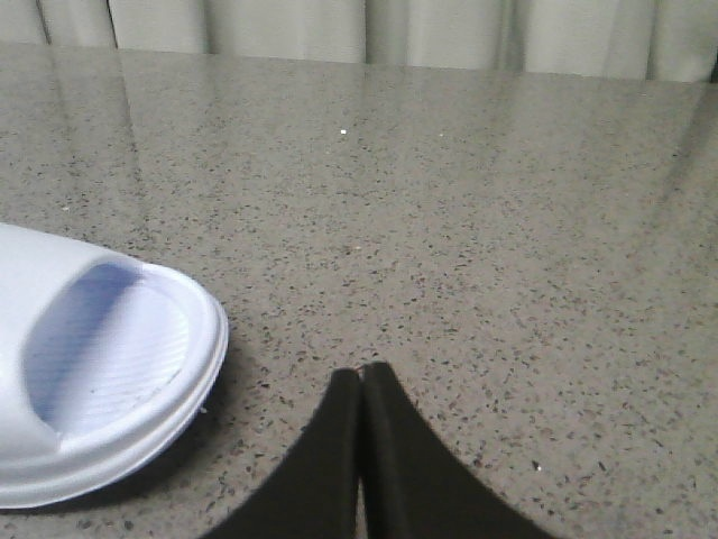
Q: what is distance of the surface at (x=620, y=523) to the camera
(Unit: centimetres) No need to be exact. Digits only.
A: 16
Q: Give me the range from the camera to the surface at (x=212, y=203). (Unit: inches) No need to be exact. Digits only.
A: 12
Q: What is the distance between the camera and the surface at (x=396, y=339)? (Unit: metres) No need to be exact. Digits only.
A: 0.22
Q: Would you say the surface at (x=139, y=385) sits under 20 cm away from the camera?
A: Yes.
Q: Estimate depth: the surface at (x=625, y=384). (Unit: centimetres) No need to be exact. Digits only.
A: 20
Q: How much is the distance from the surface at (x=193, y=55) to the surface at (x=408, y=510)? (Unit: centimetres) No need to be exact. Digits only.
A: 59
